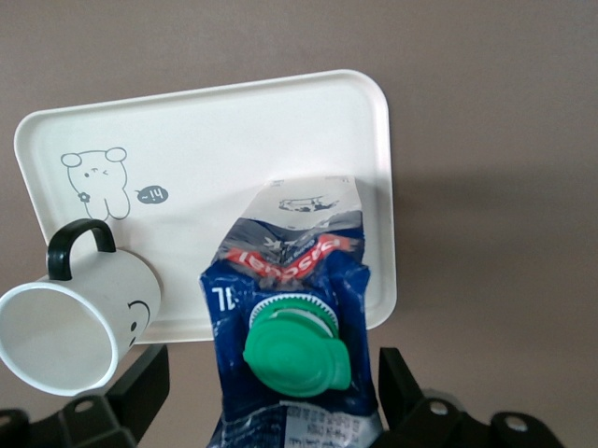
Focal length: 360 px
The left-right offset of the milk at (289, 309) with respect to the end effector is 0.006 meters right.
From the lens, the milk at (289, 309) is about 0.117 meters away.
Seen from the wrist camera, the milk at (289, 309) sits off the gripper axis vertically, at 0.038 meters up.
